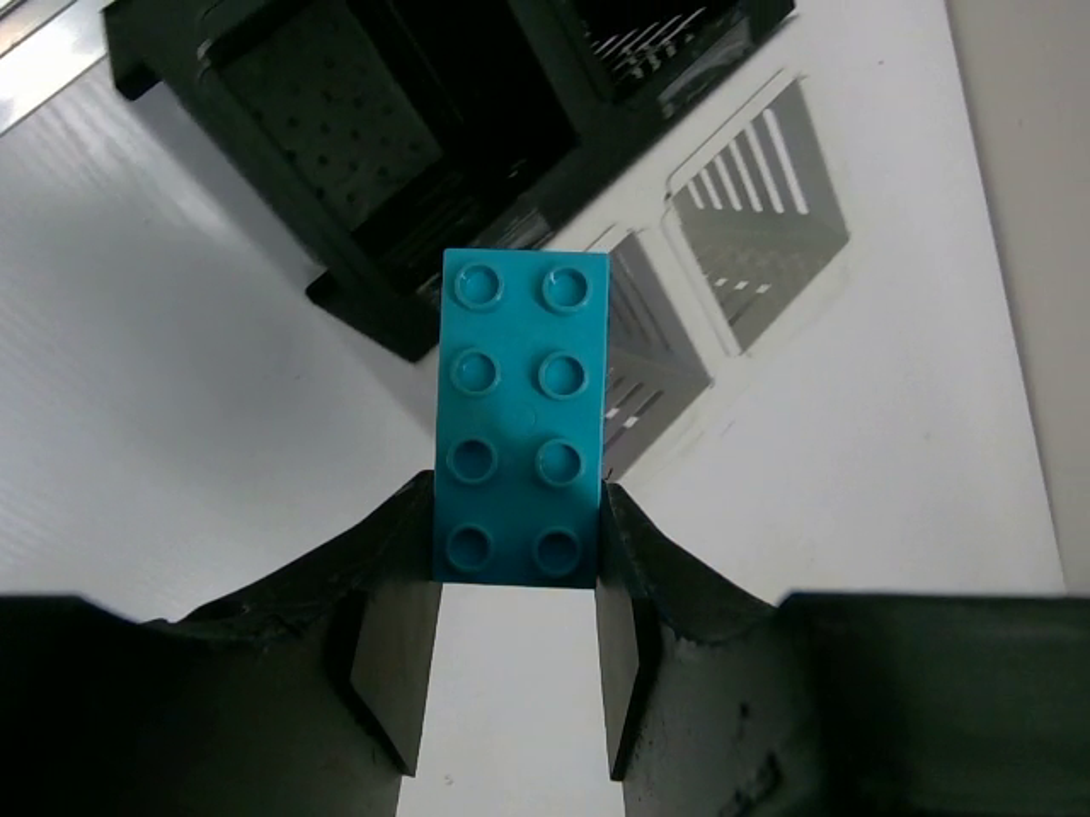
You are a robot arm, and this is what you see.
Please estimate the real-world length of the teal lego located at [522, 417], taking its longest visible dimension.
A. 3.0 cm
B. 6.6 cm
B

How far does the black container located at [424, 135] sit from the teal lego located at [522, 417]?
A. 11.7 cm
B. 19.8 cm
B

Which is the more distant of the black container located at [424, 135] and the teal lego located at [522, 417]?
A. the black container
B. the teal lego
A

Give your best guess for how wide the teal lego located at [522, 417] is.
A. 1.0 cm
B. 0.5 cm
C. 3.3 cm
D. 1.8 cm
C

